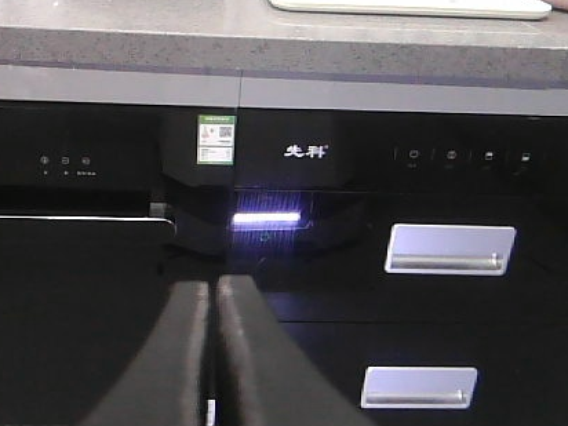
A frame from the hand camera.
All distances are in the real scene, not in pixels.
Question: How far is the point at (x=288, y=104) to the point at (x=488, y=54)? No need to be exact.
Answer: 0.23 metres

Question: What distance is the point at (x=93, y=155) from the camera at? No need to be exact.
Answer: 0.80 metres

Question: Compute the norm of the vector from the point at (x=93, y=155) to the point at (x=97, y=73). No need to be exact.
Answer: 0.10 metres

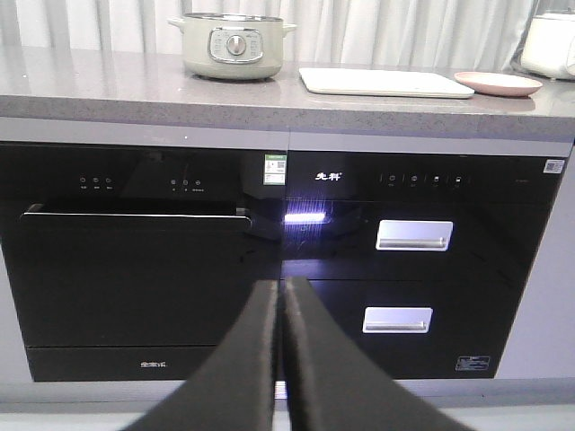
Question: How far is the point at (x=197, y=307) to the point at (x=56, y=342)? No need to be exact.
Answer: 0.34 metres

Question: What distance is the point at (x=197, y=307) from the camera at? No need to be exact.
Answer: 1.03 metres

Question: Compute the norm of the vector from the point at (x=515, y=162) to the point at (x=383, y=30). No need to be exact.
Answer: 0.68 metres

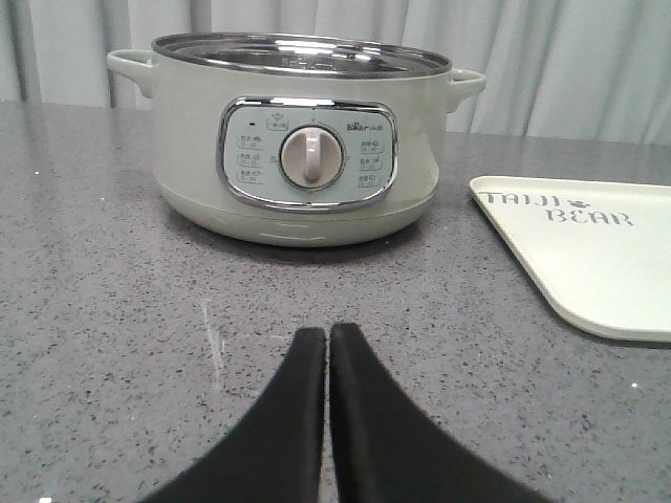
Question: How far is the point at (x=51, y=324) to the point at (x=134, y=230)? No need to be exact.
Answer: 0.13 metres

Question: What distance is the point at (x=161, y=26) from the camera at? No need to be exact.
Answer: 0.73 metres

Question: Compute the norm of the vector from the point at (x=233, y=187) to the point at (x=161, y=26). No need to be exact.
Answer: 0.49 metres

